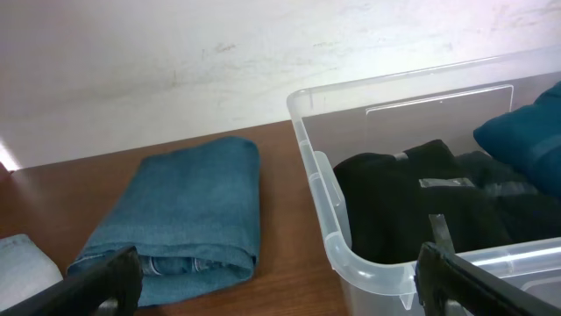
Estimate how far the container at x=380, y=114 sits to the left or right of the gripper tips. In mm, please. Answer: 129 millimeters right
From the jaws, how far left or right is the black cloth at x=390, y=205? In mm, please. Answer: 96 millimeters right
Is the blue garment at x=184, y=215 sitting left or right of the fingertips? Answer: left
What distance separates the container from the camera? In mm, please. Answer: 369 millimeters
Give me the depth of the blue garment at x=184, y=215. In mm, please. Answer: 317 millimeters
gripper pushed 300 millimeters where it points... still short of the black cloth at x=390, y=205? Yes or no? Answer: no
